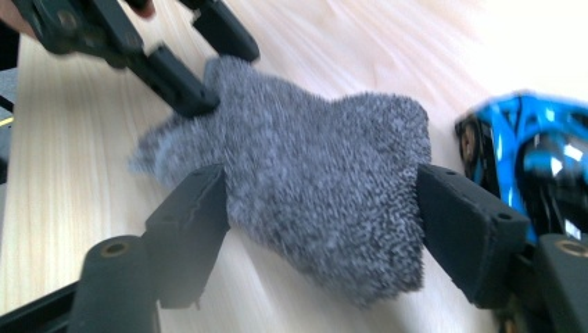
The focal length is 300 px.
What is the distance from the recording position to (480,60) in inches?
7.74

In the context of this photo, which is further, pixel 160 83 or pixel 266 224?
pixel 160 83

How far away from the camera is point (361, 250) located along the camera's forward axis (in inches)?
3.59

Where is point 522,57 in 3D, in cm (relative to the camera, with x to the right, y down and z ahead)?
(14.8, -7.0, 19.3)

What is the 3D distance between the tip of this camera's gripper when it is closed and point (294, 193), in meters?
0.017

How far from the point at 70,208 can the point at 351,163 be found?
6.66 inches

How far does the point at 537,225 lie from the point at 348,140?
79mm

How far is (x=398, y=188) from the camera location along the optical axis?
0.097 metres

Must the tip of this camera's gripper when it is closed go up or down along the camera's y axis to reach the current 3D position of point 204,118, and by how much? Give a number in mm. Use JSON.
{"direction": "up", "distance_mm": 31}

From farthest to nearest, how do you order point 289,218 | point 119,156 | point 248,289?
point 119,156, point 248,289, point 289,218

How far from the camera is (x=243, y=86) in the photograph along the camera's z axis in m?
0.159

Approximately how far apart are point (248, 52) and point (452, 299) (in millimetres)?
164

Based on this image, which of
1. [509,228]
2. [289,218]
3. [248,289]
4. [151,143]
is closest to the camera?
[509,228]

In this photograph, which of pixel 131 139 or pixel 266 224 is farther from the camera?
pixel 131 139

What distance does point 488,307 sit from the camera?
72 millimetres

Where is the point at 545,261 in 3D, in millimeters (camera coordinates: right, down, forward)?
(50, 19, 59)

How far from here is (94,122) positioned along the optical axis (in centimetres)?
21.3

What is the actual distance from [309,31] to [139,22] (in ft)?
0.532

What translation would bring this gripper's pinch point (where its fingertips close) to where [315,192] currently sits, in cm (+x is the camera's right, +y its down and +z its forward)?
(0.0, 0.4, 1.3)

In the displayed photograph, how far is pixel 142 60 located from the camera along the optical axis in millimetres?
133

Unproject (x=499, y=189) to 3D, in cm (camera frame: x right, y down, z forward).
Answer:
(8.6, 1.0, 12.5)

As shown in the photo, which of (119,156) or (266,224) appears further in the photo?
(119,156)

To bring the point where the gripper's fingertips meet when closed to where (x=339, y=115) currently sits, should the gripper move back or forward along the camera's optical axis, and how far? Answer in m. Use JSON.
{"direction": "forward", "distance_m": 0.025}

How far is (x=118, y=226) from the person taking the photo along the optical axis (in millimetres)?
165

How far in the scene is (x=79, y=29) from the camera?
116 millimetres

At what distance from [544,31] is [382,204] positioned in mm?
206

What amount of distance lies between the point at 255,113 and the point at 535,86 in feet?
0.552
